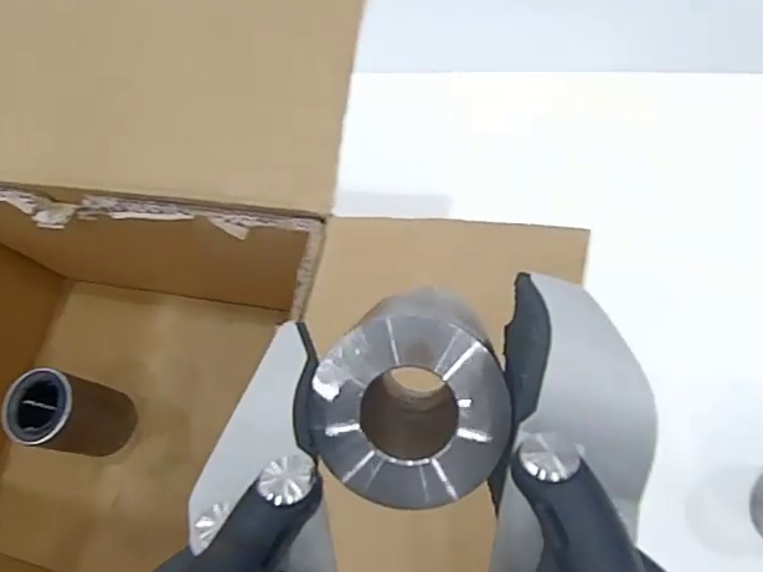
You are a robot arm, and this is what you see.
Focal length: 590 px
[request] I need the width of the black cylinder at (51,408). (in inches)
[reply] About 1.9 in
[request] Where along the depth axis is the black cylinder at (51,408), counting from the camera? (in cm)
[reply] About 39.8 cm
